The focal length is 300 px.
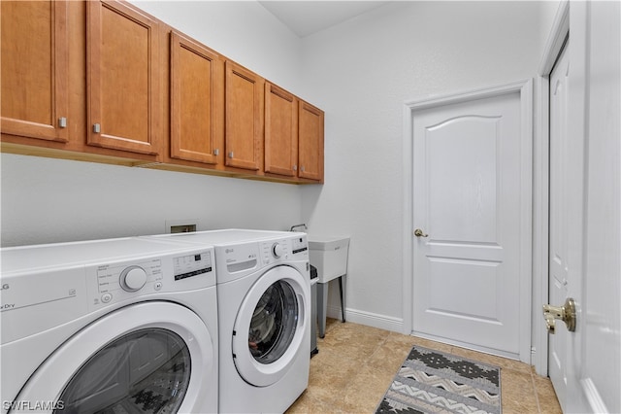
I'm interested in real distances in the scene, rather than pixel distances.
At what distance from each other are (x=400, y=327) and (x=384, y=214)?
99 centimetres

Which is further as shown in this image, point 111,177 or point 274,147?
point 274,147

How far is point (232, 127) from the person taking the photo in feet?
6.39

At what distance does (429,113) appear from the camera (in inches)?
99.7

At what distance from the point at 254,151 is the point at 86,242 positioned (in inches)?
44.8

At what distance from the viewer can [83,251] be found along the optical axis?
1.12 m

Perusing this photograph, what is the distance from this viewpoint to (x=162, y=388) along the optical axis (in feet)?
3.49

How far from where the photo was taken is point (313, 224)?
3.04m

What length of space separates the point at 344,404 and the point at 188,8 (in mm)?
2682

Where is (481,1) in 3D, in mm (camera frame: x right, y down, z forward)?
(1293, -1550, 2238)

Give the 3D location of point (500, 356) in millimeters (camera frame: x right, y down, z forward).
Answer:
(1421, 1116, 2221)

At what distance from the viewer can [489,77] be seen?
2.23 metres

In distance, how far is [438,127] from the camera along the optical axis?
2.49 m

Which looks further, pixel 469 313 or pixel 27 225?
pixel 469 313

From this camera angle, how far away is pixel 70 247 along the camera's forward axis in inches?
48.2

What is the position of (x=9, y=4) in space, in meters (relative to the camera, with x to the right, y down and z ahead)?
(-1.07, -0.72, 1.05)

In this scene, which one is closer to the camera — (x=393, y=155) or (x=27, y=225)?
(x=27, y=225)

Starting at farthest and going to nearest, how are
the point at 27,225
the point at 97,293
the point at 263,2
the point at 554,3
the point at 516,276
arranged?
1. the point at 263,2
2. the point at 516,276
3. the point at 554,3
4. the point at 27,225
5. the point at 97,293

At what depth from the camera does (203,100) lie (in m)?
1.76

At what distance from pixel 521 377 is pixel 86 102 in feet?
9.46

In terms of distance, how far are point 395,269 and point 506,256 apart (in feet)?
2.76

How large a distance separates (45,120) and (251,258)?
97 cm

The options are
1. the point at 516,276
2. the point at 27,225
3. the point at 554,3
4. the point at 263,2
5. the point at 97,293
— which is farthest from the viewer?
the point at 263,2
